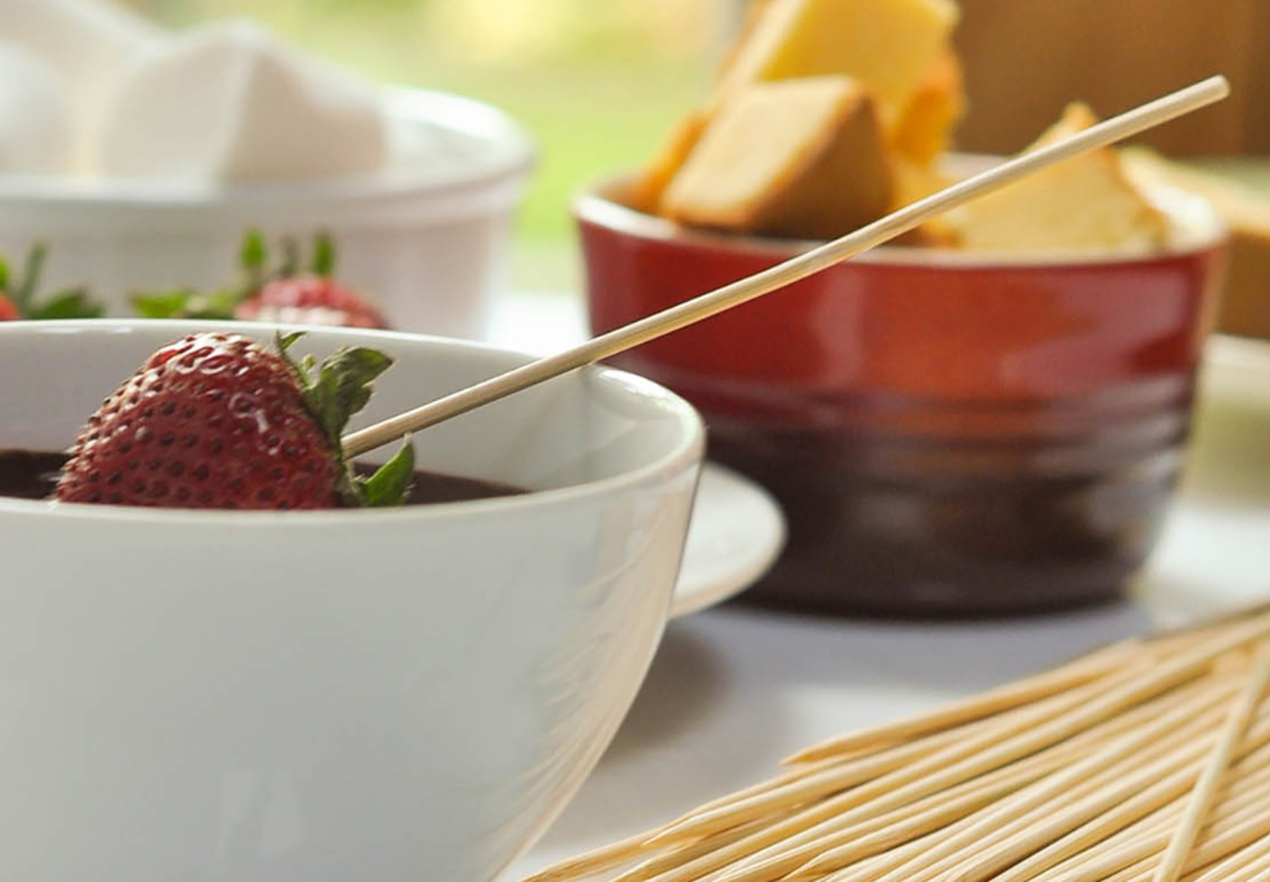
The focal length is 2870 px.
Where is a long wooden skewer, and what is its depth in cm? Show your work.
Location: (784, 270)
Edges: (349, 451), (1225, 83)
Span in the image = √((1225 - 349)² + (451 - 83)²) = 950 px
Physical span ≈ 12.2 cm
Distance = focal length · physical span / span in the image = 2870 · 12.2 / 950 = 36.9 cm
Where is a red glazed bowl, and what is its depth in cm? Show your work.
Location: (933, 404)
Edges: (591, 324), (1179, 447)
Span in the image = √((1179 - 591)² + (447 - 324)²) = 601 px
Physical span ≈ 10.7 cm
Distance = focal length · physical span / span in the image = 2870 · 10.7 / 601 = 51.1 cm
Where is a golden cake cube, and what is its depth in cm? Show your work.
Location: (788, 162)
Edges: (665, 194), (884, 138)
Span in the image = √((884 - 665)² + (194 - 138)²) = 226 px
Physical span ≈ 4.1 cm
Distance = focal length · physical span / span in the image = 2870 · 4.1 / 226 = 52.1 cm
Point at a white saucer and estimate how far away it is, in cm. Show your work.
Location: (726, 540)
Edges: (697, 611), (751, 481)
Span in the image = √((751 - 697)² + (611 - 481)²) = 141 px
Physical span ≈ 2.4 cm
Distance = focal length · physical span / span in the image = 2870 · 2.4 / 141 = 48.9 cm
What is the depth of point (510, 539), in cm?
33.5
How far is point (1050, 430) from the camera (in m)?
0.511
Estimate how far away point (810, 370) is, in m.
0.510
